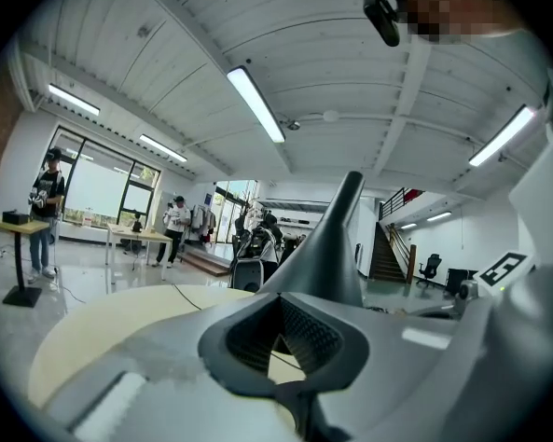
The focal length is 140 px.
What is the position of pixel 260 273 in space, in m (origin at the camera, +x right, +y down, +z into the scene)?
(-0.128, 0.430, 1.097)

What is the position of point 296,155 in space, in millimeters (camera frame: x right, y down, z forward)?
(367, -1220, 2449)

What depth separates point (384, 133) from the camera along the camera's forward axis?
56.87 inches

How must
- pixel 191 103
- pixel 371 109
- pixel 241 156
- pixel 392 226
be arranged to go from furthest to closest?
1. pixel 392 226
2. pixel 241 156
3. pixel 191 103
4. pixel 371 109

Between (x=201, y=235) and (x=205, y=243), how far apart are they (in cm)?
39.1

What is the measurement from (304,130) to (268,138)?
2.069 ft

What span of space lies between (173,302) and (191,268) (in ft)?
9.148

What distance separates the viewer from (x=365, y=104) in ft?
3.743

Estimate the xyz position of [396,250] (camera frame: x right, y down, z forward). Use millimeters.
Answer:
(4197, 1024, 4006)

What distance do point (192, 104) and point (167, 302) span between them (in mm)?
2316

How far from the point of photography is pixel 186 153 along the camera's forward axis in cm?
263.2

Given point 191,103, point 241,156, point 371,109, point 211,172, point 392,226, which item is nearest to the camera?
point 371,109

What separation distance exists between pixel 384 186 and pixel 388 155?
80.0 centimetres

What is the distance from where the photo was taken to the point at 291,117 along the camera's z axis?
1594 mm

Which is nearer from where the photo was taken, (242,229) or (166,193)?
(242,229)

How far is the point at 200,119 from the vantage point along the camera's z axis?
1748 millimetres

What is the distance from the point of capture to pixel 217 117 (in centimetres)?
172.0

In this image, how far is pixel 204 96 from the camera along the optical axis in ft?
4.322

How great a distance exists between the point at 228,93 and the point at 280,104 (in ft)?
2.145

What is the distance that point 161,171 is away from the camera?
2.981m

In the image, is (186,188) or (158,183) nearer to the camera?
(158,183)

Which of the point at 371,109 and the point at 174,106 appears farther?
the point at 174,106

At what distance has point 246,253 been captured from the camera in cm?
128.3
